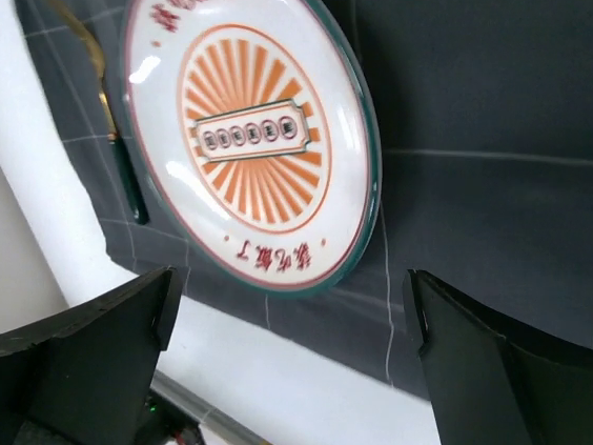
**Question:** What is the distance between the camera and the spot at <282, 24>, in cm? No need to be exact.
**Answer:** approximately 19 cm

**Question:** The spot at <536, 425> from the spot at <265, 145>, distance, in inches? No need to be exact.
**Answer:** approximately 8 in

